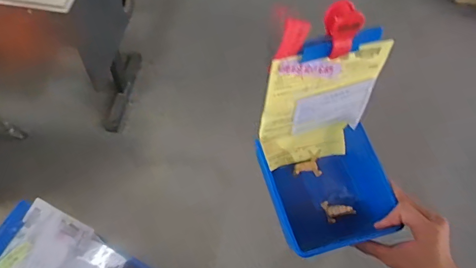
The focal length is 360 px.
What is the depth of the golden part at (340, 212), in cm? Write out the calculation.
Endpoints: (324, 211), (356, 211)
Physical size ≈ 4.6 cm
Size in pixels = 356 - 324 = 32 px
Depth = focal length * physical size / size in pixels = 360 * 4.6 / 32 = 51.7 cm
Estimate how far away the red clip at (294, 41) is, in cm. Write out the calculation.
Endpoints: (293, 18), (281, 58)
Physical size ≈ 4.5 cm
Size in pixels = sqrt((293 - 281)^2 + (58 - 18)^2) = 42 px
Depth = focal length * physical size / size in pixels = 360 * 4.5 / 42 = 38.6 cm
